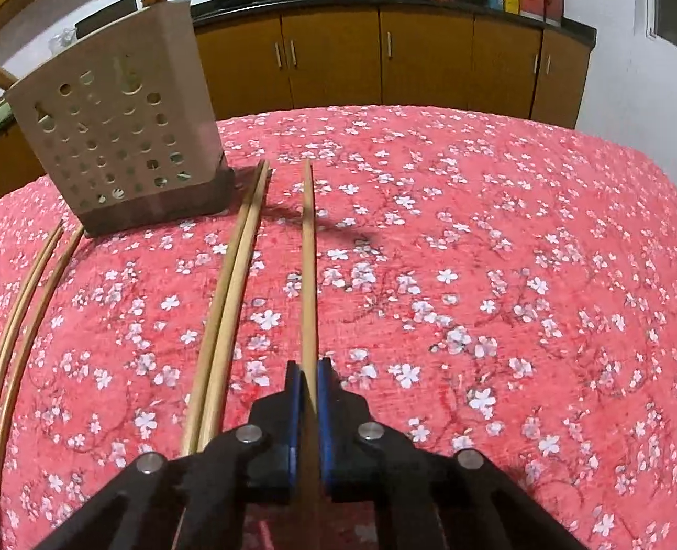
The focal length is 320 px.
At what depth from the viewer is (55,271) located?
17.3 centimetres

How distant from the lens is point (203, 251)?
181mm

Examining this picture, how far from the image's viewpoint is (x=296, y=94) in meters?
1.176

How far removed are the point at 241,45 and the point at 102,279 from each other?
1.223m

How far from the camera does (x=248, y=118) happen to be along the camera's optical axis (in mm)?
314

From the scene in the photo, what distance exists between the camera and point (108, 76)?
0.385ft

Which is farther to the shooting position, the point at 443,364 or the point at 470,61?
the point at 470,61

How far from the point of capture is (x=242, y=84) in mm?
1101

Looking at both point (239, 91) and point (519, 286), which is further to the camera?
point (239, 91)

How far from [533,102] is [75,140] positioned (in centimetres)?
178.1

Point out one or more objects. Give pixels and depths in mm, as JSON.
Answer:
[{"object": "single chopstick", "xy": [307, 264], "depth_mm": 166}, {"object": "perforated beige holder", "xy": [117, 128], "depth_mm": 144}]

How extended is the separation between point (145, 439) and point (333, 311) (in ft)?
0.344

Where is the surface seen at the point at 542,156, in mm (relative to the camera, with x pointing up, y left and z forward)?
(120, -206, 260)

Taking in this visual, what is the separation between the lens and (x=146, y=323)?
14.7cm

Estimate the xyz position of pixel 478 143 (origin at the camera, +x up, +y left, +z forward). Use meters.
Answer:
(0.125, -0.134, 0.267)

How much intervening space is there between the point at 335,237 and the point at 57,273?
0.683 feet

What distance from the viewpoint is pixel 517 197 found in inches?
8.28

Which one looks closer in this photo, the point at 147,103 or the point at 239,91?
the point at 147,103
